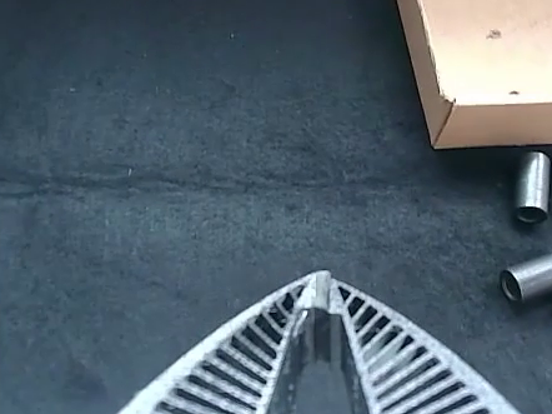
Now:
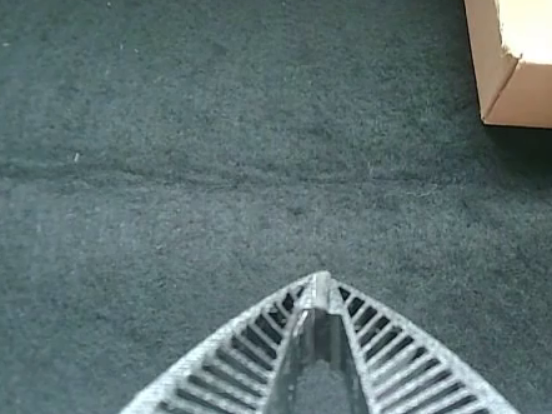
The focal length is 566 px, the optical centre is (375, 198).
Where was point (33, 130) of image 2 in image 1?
[97, 152]
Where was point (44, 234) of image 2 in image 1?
[111, 226]
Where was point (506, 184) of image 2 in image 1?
[448, 184]
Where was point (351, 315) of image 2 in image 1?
on the gripper
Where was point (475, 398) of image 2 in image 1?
on the gripper
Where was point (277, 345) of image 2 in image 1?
on the gripper
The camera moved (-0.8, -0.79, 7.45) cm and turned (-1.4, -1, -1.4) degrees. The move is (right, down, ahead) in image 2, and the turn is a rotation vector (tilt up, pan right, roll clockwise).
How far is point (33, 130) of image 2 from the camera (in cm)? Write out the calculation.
In image 1: (97, 152)
Lens distortion: small
With the camera's turn undone = (97, 152) rotated by (1.4, 1, 1.4) degrees = (110, 132)
Parallax in x = 110 - 33 = 77 px
Pixels from centre = 110 - 375 = -265 px
Depth = (focal length × move right - pixels from centre × move ahead) / parallax = (566 × (-0.8) - (-265) × 7.45) / 77 = (-452.8 - (-1974.25)) / 77 = 1521.45 / 77 = 19.8 cm
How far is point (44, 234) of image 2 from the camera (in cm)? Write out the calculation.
In image 1: (111, 226)
Lens distortion: small
With the camera's turn undone = (111, 226) rotated by (1.4, 1, 1.4) degrees = (123, 206)
Parallax in x = 123 - 44 = 79 px
Pixels from centre = 123 - 375 = -252 px
Depth = (focal length × move right - pixels from centre × move ahead) / parallax = (566 × (-0.8) - (-252) × 7.45) / 79 = (-452.8 - (-1877.4)) / 79 = 1424.6 / 79 = 18.0 cm
